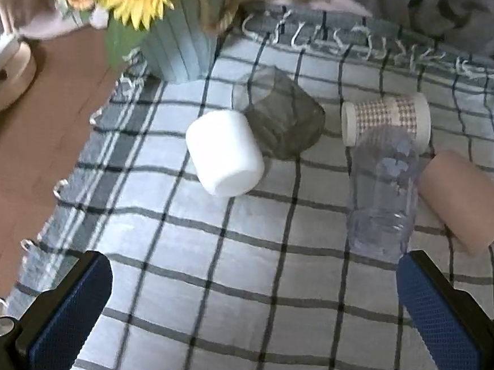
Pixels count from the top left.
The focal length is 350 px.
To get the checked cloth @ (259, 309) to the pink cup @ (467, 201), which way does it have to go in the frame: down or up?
up
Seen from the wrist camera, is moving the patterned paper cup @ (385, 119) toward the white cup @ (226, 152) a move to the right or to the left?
left
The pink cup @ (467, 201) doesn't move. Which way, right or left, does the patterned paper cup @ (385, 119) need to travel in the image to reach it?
right
